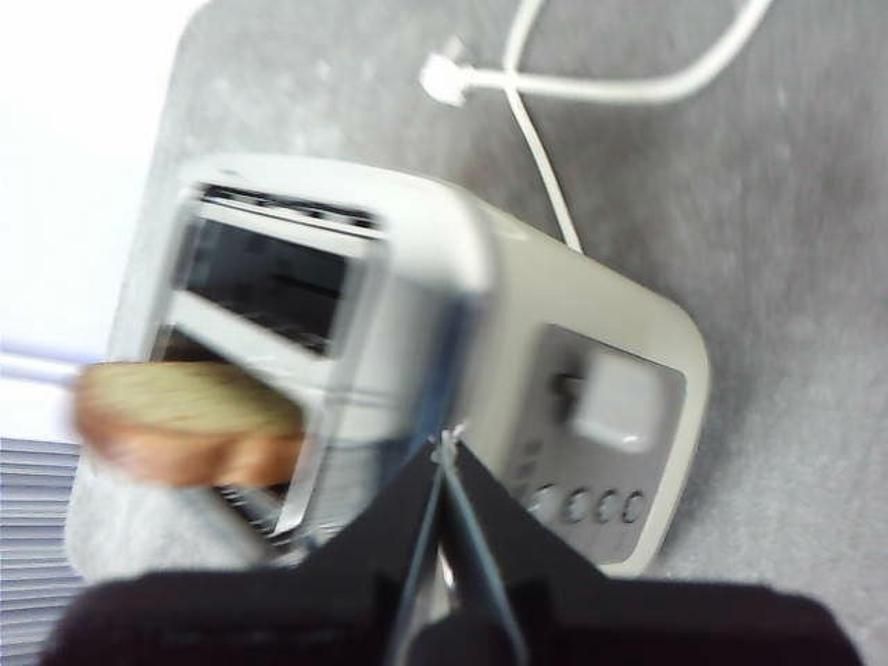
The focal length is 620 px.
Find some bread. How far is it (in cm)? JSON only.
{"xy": [192, 422], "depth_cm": 22.3}
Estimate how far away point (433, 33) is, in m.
0.519
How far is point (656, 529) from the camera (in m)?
0.277
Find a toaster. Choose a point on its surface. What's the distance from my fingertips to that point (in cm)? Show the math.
Where the fingertips would meet: pixel (454, 451), depth: about 13.4 cm
Toaster: pixel (405, 311), depth: about 19.0 cm
Forward = object depth - fingertip depth = 19.0 - 13.4 = 5.6 cm
Right of the fingertips: about -1.5 cm
Down from the fingertips: about -3.2 cm
Straight-line distance = sqrt(forward^2 + right^2 + down^2) = sqrt(5.6^2 + (-1.5)^2 + (-3.2)^2) = 6.6 cm
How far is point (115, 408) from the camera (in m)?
0.228
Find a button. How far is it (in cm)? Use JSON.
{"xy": [633, 507], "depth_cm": 25.6}
